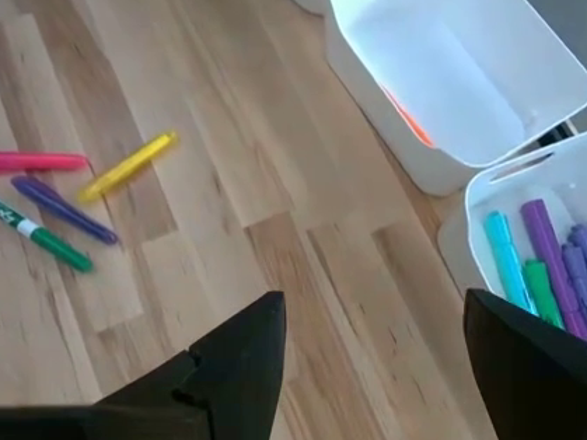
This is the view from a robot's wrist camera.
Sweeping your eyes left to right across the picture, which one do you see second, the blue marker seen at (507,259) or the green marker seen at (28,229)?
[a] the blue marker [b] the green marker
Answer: [a] the blue marker
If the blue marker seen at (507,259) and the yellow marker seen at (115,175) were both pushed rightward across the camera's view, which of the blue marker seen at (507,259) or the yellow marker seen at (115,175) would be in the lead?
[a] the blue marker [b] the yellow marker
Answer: [a] the blue marker
